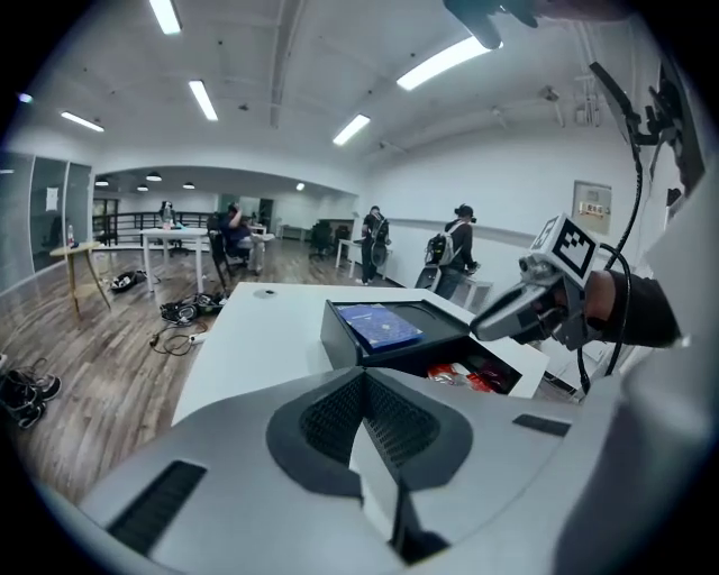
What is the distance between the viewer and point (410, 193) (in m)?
3.083

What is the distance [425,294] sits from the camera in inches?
28.17

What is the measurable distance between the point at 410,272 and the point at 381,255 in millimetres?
654

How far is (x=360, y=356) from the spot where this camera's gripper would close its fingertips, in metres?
0.071

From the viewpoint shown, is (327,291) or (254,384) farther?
(327,291)

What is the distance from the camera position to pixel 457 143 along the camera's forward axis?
2.095m

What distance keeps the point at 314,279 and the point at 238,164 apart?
3205 mm

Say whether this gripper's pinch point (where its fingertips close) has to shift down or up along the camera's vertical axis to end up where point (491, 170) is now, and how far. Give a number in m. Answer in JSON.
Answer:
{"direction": "up", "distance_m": 1.676}

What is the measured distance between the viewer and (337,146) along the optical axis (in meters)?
3.542

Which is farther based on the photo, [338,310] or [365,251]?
[365,251]

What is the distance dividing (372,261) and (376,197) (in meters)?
1.901

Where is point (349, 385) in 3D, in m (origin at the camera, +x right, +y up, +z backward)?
(-0.007, -0.056, -0.087)

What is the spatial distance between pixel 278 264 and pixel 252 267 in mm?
956

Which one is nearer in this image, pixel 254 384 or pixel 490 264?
pixel 254 384

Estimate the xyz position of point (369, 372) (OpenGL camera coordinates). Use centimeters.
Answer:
(0.4, -5.4, -9.9)

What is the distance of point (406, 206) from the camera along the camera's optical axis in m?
3.203

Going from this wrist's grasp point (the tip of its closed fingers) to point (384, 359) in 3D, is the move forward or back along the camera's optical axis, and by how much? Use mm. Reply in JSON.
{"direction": "forward", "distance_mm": 81}

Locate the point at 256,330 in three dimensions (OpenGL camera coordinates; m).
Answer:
(-0.197, -0.084, -0.283)

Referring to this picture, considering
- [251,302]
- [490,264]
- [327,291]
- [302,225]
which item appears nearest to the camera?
[251,302]

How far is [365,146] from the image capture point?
10.917 feet

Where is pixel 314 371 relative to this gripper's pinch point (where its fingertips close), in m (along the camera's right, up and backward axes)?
(-0.079, -0.073, -0.120)

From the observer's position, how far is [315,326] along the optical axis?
344 millimetres

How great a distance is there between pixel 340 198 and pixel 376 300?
17.351ft

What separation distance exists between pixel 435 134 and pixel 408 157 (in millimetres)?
803

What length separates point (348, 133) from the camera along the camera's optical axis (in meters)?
2.487

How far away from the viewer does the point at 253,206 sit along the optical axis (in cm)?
411.7

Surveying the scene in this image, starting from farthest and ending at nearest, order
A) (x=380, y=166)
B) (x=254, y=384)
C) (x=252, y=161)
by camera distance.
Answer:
(x=380, y=166), (x=252, y=161), (x=254, y=384)
